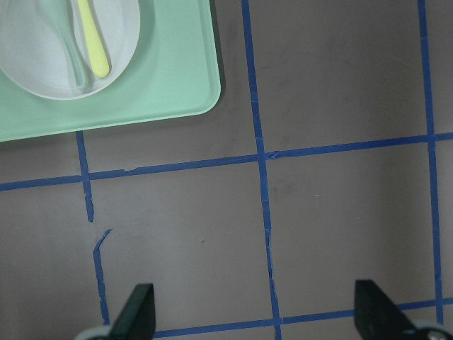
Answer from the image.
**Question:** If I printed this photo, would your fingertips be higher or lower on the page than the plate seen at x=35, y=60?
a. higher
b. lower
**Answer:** b. lower

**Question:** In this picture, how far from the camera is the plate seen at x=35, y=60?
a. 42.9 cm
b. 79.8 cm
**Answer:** a. 42.9 cm

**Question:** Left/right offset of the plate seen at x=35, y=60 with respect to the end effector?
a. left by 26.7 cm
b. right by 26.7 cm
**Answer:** a. left by 26.7 cm

